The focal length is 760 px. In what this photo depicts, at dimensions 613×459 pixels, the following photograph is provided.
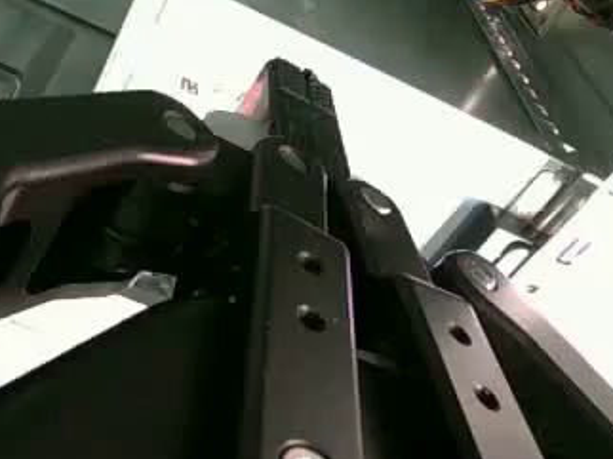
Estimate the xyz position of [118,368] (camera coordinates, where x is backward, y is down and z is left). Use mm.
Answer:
(-77, 14, 19)

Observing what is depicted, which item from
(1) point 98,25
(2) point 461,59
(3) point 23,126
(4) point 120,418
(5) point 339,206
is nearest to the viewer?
(4) point 120,418

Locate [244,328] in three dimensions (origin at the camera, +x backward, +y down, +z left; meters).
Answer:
(-0.083, 0.011, 0.007)

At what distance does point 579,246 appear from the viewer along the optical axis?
0.231m

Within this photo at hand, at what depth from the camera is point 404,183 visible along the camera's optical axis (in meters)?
0.233

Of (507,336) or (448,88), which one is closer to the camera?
(507,336)

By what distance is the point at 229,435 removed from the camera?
76 millimetres

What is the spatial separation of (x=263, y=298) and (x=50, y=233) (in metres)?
0.033

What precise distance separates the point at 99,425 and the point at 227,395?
0.015 meters

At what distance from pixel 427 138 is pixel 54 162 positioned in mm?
150

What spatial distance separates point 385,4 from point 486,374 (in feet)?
0.635

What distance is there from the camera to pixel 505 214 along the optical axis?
239 millimetres

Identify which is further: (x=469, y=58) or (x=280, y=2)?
(x=469, y=58)

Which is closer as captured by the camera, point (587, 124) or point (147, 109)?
point (147, 109)

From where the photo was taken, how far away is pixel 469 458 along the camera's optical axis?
78 mm

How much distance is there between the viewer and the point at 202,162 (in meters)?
0.109

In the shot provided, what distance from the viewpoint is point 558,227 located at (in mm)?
229

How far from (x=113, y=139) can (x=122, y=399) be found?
0.040 metres

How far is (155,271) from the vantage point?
114 mm

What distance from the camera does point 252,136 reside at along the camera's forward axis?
0.450 ft

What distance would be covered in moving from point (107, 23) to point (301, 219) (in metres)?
0.283

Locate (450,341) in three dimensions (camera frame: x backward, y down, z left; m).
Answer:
(-0.094, 0.013, -0.017)

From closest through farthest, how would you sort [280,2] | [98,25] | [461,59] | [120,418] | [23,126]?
[120,418] → [23,126] → [280,2] → [461,59] → [98,25]
